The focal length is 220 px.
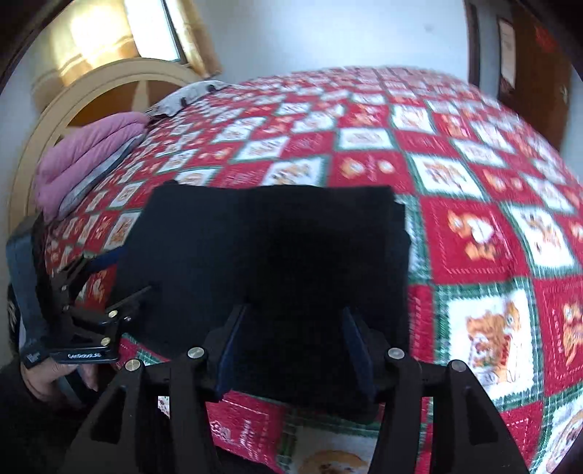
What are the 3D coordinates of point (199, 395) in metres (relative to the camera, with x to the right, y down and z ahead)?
(-0.029, 0.045, 0.054)

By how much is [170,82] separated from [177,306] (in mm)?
1706

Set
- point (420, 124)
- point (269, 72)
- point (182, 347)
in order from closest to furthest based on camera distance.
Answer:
point (182, 347) → point (420, 124) → point (269, 72)

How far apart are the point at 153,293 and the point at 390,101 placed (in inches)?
22.57

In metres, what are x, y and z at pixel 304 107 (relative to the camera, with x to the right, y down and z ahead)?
(0.028, -0.365, 0.484)

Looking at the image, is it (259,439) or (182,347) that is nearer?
(259,439)

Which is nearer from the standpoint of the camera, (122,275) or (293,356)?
(293,356)

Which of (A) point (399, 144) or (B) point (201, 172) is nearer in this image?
(A) point (399, 144)

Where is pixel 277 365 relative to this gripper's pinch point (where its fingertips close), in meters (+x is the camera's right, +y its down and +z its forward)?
(-0.011, 0.038, 0.003)

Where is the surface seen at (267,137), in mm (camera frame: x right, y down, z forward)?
(-49, -213, 380)

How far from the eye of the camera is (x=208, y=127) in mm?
515

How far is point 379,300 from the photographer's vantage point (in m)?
0.136

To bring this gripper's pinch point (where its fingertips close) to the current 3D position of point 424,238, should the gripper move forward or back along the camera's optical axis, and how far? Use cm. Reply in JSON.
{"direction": "forward", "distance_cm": 3.2}

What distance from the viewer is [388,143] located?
0.275 m

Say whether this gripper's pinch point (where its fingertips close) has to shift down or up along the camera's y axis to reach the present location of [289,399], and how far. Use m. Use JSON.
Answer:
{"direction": "down", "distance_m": 0.062}

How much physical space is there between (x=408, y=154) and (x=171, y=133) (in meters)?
0.713

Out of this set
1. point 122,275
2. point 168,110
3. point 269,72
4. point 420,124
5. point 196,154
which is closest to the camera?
point 122,275

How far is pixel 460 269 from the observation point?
0.135 m

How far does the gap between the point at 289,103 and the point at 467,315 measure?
2.055ft

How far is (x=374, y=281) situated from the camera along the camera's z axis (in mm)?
140

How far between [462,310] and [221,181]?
32.0 centimetres

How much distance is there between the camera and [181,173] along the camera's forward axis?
34.4 cm

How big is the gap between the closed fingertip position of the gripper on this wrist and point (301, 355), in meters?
0.030

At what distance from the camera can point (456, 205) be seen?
17.2 centimetres

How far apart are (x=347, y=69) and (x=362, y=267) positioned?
125.7cm

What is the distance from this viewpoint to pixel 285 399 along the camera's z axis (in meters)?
0.126

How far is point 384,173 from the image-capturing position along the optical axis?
0.746ft
